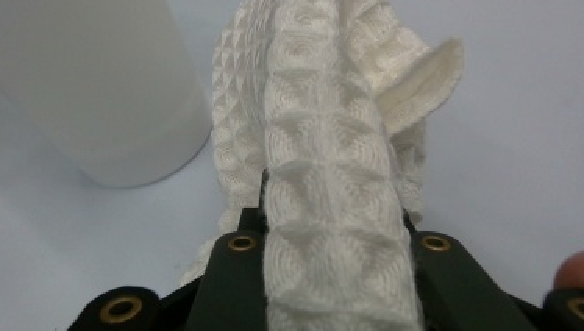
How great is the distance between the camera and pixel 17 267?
16.6 centimetres

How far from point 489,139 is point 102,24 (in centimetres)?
18.3

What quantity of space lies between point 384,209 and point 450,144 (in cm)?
12.9

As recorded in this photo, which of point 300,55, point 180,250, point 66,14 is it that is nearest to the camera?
point 300,55

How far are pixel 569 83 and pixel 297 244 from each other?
0.689 ft

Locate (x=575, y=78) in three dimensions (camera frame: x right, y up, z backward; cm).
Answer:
(16.1, 4.9, -19.3)

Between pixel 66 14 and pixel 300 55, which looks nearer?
pixel 300 55

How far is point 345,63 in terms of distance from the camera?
8.3 centimetres

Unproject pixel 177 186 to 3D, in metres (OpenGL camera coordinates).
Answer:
(-0.062, -0.011, -0.183)

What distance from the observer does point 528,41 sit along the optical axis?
217 millimetres

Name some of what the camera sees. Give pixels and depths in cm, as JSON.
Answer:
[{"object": "cylinder", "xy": [94, 78], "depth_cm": 13.1}, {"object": "cloth", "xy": [328, 178], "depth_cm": 6.9}]

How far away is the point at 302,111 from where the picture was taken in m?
0.077

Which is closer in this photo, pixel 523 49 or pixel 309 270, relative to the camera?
pixel 309 270

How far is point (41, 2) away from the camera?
0.352 ft

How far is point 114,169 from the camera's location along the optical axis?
0.560ft

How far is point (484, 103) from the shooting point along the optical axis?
191 millimetres

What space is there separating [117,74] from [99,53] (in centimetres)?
1.1

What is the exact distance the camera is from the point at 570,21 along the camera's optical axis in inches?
8.80
